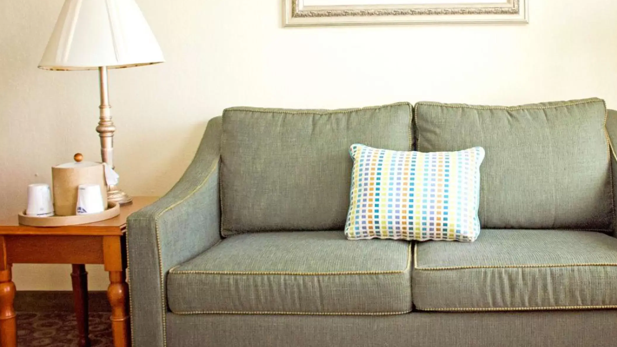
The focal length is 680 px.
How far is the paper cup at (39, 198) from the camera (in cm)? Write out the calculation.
Edge pixels: (39, 183), (39, 216)
Physical size ≈ 11.2 cm
Apparent size = 216 − 183 = 33 px
Distance = focal length × physical size / apparent size = 680 × 11.2 / 33 = 230.8 cm
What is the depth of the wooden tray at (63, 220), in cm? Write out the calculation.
Edge pixels: (18, 222), (120, 210)
Physical size ≈ 33.3 cm
Apparent size = √((120 − 18)² + (222 − 210)²) = 103 px
Distance = focal length × physical size / apparent size = 680 × 33.3 / 103 = 219.8 cm
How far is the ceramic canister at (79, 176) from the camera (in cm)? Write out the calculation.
Edge pixels: (76, 153), (76, 214)
Physical size ≈ 20.5 cm
Apparent size = 214 − 153 = 61 px
Distance = focal length × physical size / apparent size = 680 × 20.5 / 61 = 228.5 cm
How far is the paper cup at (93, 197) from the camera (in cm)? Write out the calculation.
Edge pixels: (91, 184), (91, 214)
Physical size ≈ 10.1 cm
Apparent size = 214 − 184 = 30 px
Distance = focal length × physical size / apparent size = 680 × 10.1 / 30 = 228.9 cm
